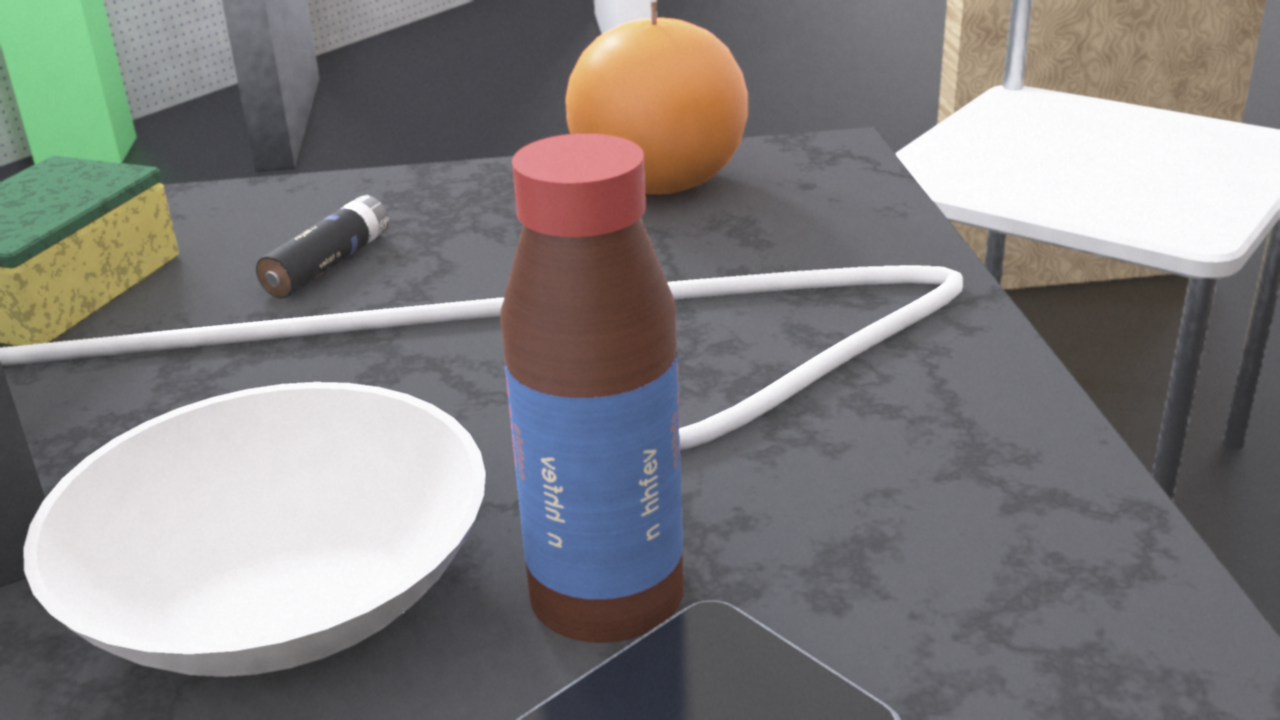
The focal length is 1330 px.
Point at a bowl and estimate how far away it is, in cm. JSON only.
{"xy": [256, 527], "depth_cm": 39.1}
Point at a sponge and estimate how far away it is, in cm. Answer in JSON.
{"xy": [76, 242], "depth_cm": 50.6}
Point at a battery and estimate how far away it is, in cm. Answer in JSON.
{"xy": [321, 246], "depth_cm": 53.5}
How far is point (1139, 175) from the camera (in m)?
1.576
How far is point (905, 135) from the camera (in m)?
2.978
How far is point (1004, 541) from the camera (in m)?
0.379
